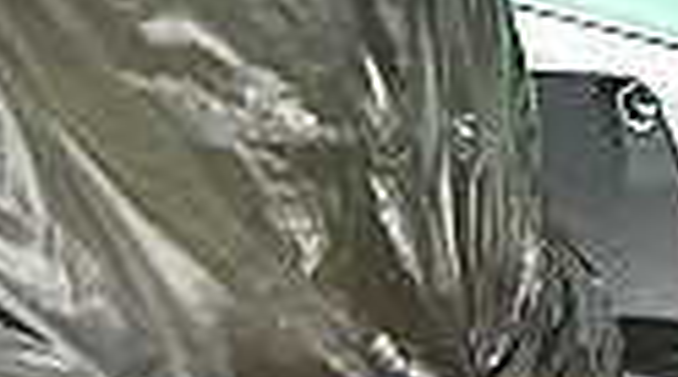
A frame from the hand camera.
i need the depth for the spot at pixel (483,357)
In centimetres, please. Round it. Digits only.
13

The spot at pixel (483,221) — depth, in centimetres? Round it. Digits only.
14

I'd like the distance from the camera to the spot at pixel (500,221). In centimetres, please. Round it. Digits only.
14

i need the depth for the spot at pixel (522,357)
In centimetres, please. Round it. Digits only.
14

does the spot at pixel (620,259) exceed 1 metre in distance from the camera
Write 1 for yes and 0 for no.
0

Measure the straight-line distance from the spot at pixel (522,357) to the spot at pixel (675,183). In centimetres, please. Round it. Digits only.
55

